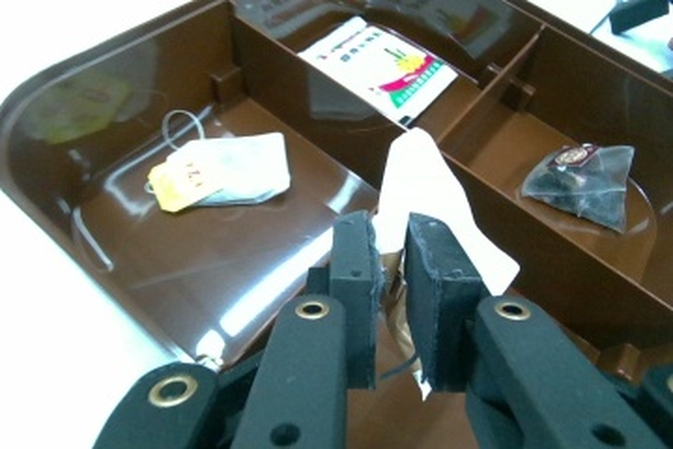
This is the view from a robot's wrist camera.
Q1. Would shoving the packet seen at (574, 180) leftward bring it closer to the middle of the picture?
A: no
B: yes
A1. B

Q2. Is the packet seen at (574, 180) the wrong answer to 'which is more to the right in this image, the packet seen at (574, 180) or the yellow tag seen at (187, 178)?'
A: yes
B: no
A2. B

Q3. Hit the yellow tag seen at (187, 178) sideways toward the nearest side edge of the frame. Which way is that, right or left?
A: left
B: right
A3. A

